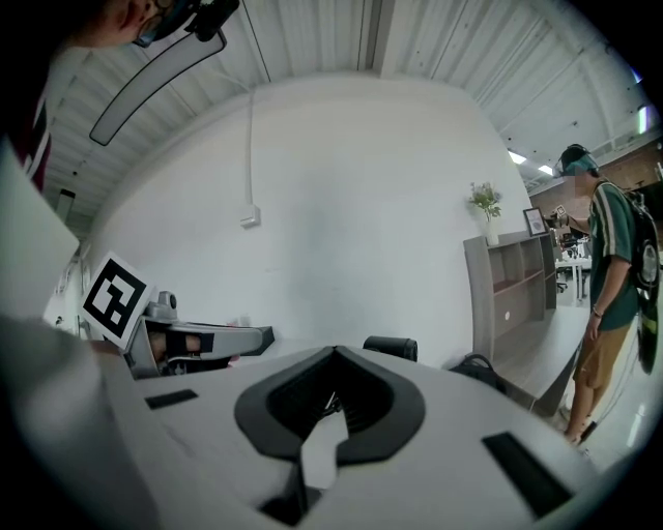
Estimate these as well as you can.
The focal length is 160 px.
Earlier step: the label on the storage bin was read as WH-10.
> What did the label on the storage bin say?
The storage bin's label said WH-10.
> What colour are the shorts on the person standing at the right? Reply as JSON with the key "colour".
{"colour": "tan"}
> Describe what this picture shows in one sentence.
A fisheye view from a gripper over a pale tabletop in a white-walled room, with a grey shelf unit and a person standing on the right and part of another person's head at the top left.
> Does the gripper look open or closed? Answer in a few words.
It's hard to tell.
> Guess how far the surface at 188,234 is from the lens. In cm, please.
about 69.3 cm
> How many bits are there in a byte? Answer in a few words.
Eight bits.
